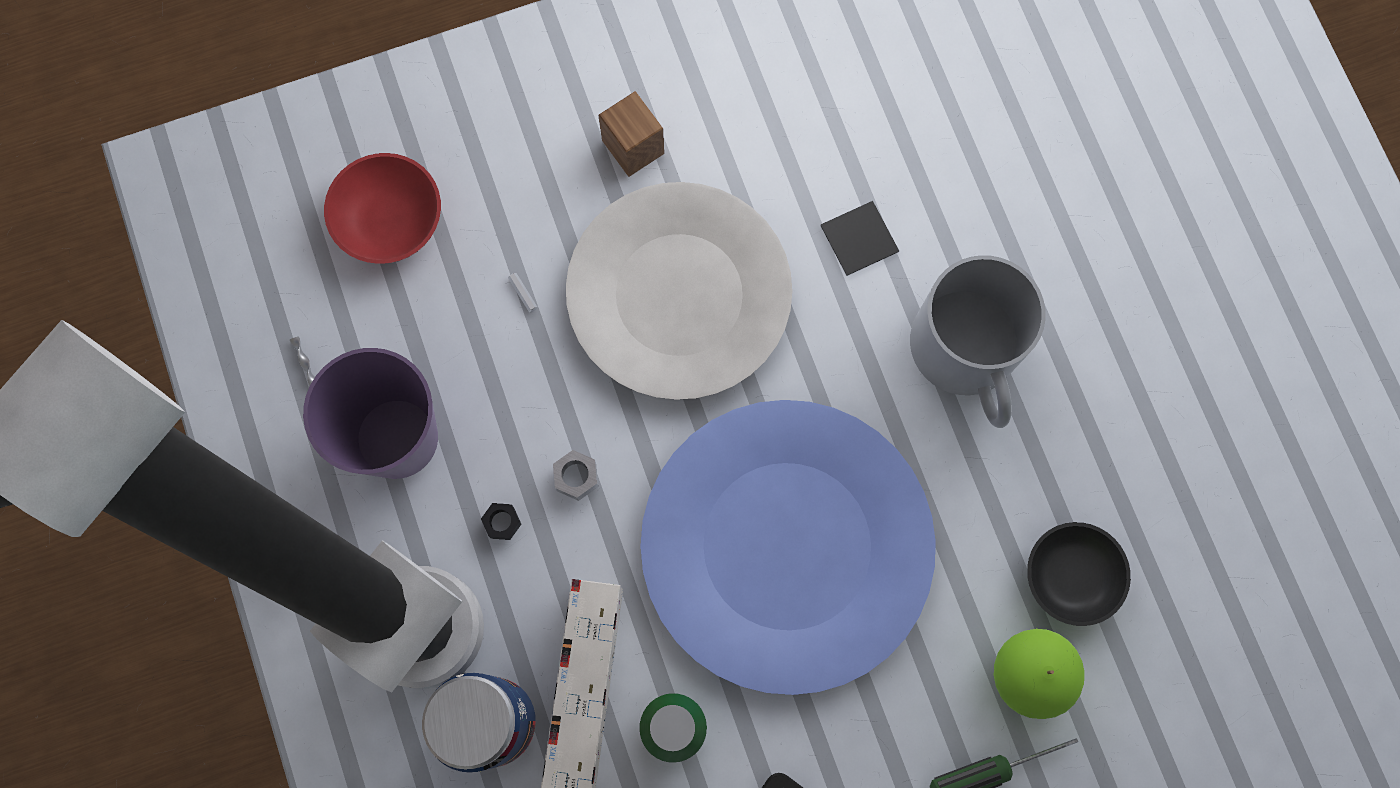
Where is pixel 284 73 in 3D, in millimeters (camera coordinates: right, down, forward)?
(-574, -443, 1999)

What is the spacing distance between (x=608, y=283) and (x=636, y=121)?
0.128 metres

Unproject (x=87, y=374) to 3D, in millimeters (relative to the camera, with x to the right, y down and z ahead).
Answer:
(-268, -9, 632)

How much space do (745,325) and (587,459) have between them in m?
0.163

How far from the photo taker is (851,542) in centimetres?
110.1

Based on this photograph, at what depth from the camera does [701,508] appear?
3.621 feet

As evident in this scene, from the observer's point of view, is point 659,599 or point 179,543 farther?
point 659,599

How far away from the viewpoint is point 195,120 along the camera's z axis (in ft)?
3.864

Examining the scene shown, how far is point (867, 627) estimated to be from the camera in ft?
3.545

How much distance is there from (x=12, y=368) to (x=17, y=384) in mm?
1405

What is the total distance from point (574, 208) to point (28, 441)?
595 mm

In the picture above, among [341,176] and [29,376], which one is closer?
[29,376]

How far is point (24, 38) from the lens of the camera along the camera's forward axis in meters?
2.008

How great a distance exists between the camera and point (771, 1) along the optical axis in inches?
47.42

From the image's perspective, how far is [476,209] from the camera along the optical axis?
1.162 m

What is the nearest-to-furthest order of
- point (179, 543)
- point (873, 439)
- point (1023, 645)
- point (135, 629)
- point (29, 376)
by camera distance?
point (29, 376), point (179, 543), point (1023, 645), point (873, 439), point (135, 629)

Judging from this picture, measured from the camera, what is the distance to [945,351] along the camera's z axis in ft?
3.445

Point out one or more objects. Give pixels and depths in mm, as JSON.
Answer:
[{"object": "plate", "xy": [679, 290], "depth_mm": 1145}]
